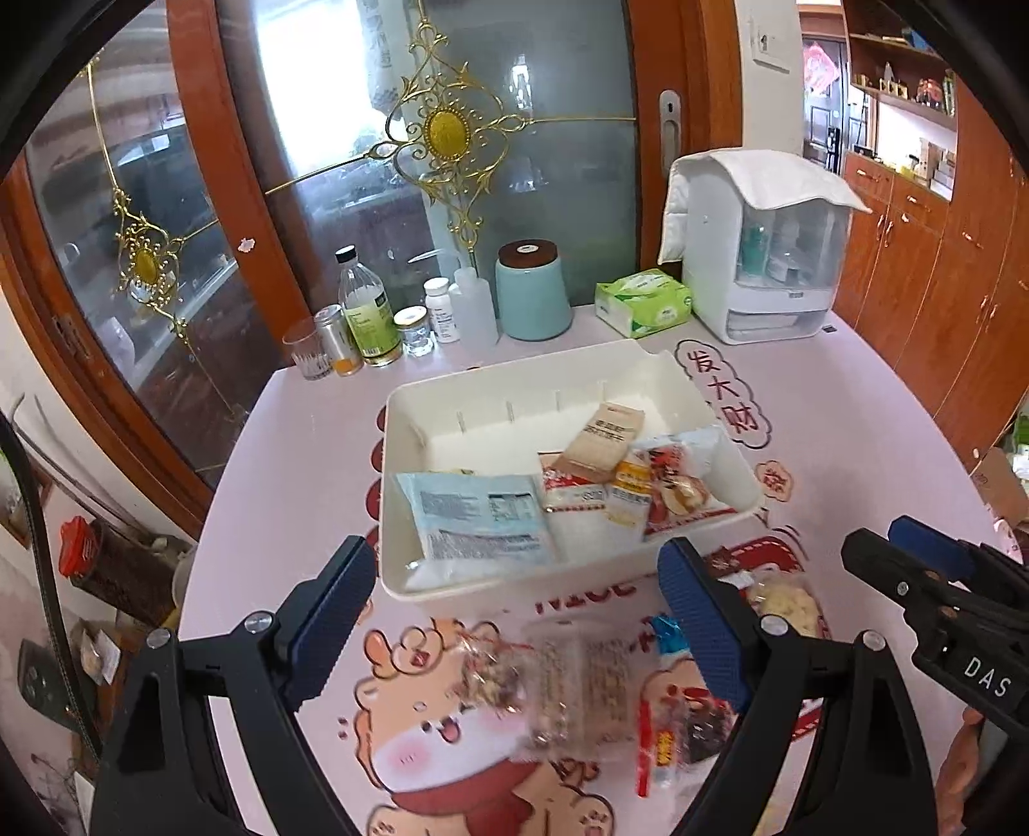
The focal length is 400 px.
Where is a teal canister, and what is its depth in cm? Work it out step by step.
Location: (534, 306)
Endpoints: (498, 297), (564, 283)
Span in pixels = √((564 − 498)² + (297 − 283)²) = 67 px
Actual span ≈ 9.9 cm
Depth = focal length × actual span / span in pixels = 400 × 9.9 / 67 = 59.1 cm
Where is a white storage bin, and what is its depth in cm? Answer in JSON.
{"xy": [491, 422], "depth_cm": 48.0}
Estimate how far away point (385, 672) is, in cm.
30.1
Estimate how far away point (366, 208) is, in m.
0.514
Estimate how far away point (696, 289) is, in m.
0.545
